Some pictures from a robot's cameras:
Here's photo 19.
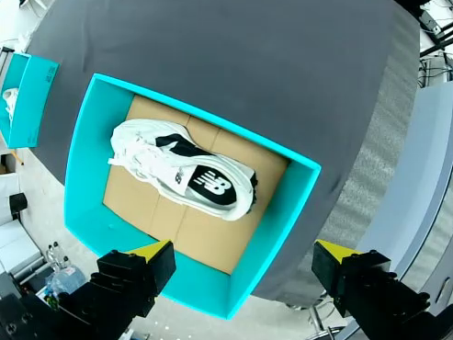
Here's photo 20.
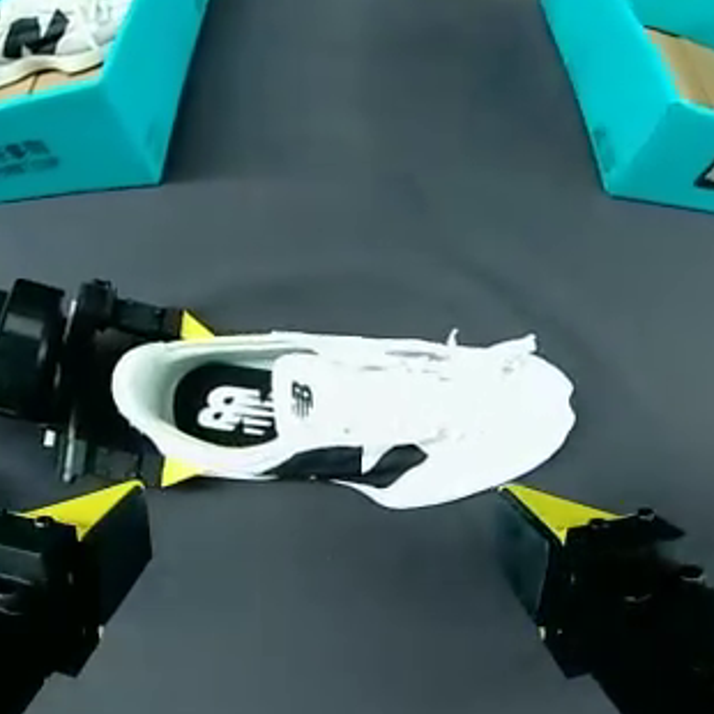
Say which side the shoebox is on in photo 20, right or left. right
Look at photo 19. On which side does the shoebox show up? left
